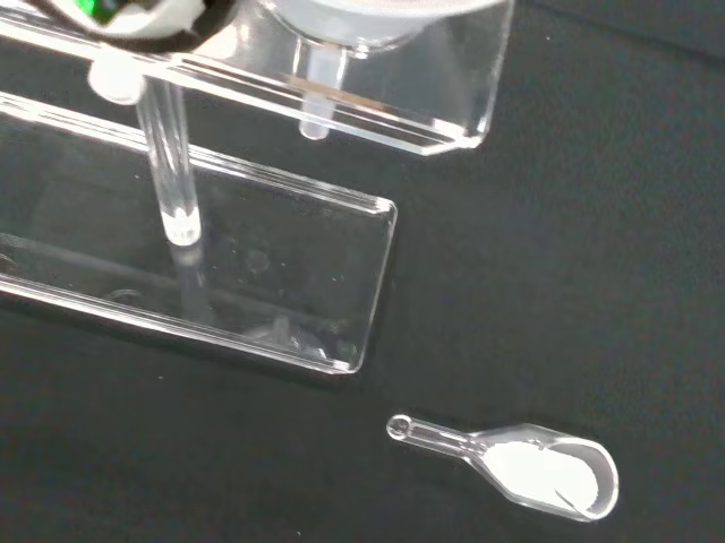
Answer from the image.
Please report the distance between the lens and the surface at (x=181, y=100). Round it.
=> 24 cm
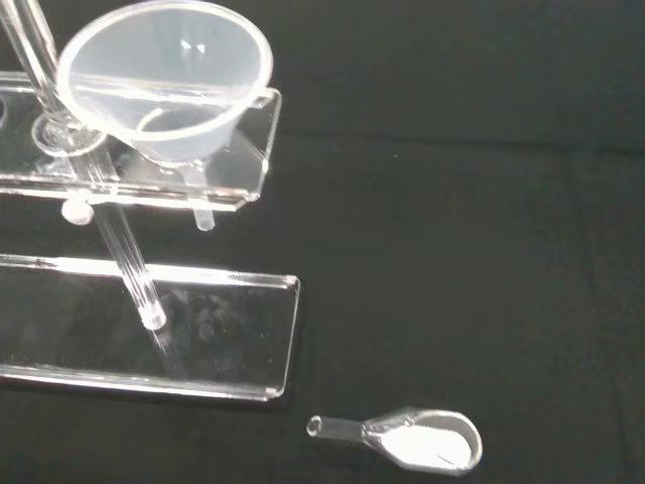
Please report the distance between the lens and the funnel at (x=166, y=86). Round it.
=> 30 cm
